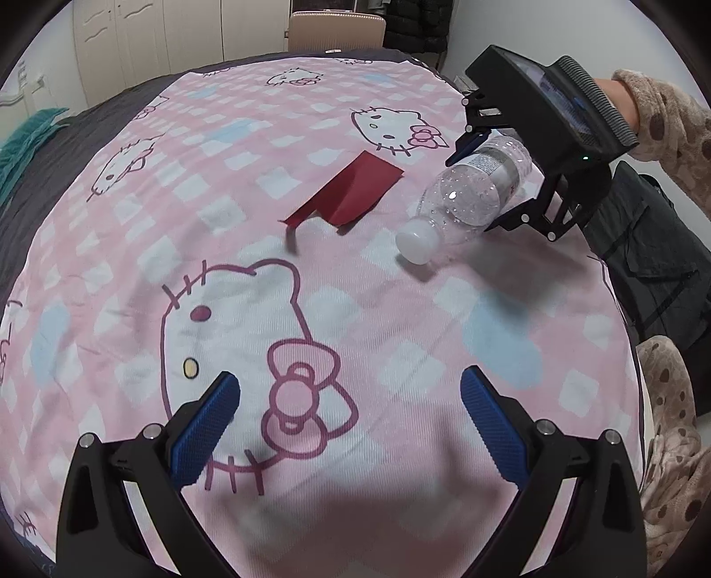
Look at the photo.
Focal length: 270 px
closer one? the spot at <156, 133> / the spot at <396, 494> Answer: spot at <396, 494>
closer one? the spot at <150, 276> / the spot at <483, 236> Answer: spot at <150, 276>
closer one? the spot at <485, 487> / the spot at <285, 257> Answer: spot at <485, 487>
